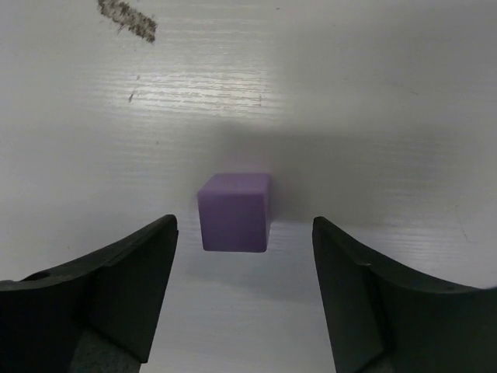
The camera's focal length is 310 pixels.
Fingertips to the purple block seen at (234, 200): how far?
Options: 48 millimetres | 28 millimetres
28 millimetres
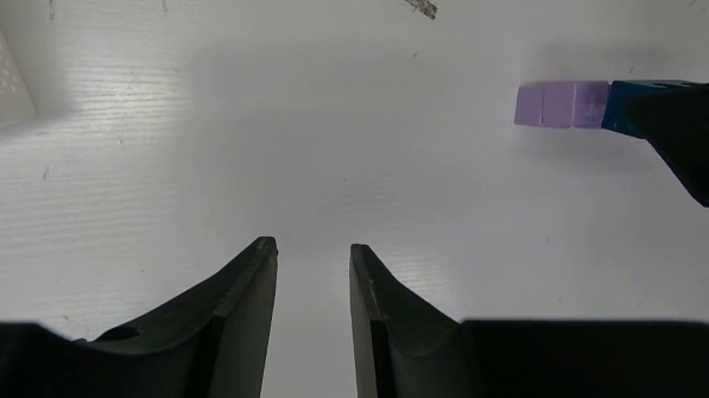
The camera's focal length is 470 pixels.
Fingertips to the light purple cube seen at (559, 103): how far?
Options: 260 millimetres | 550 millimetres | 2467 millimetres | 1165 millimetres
260 millimetres
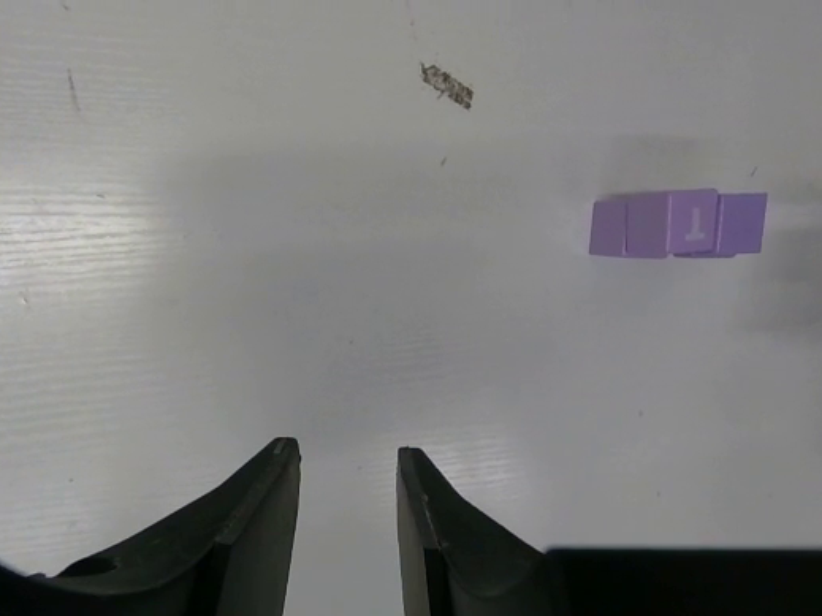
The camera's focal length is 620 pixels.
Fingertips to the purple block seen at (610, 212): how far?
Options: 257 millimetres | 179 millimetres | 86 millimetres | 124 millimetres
257 millimetres
